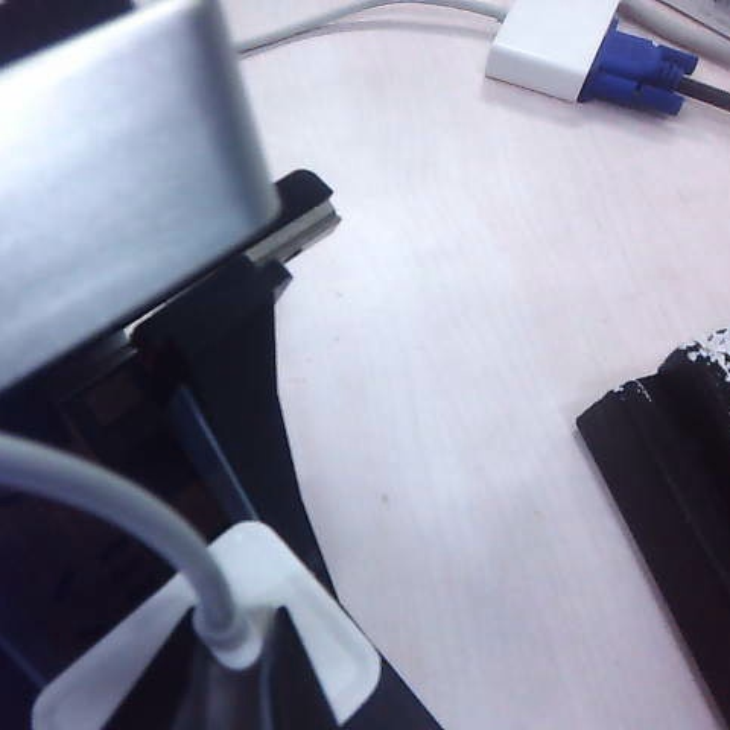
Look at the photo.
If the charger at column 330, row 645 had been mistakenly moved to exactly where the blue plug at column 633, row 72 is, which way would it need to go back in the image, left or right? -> Left
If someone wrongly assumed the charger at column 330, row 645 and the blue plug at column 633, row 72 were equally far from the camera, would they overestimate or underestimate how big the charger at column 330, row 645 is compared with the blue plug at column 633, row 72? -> Overestimate
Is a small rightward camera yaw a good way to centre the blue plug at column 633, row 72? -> Yes
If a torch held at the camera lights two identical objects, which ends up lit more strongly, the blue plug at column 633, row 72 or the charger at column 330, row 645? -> The charger
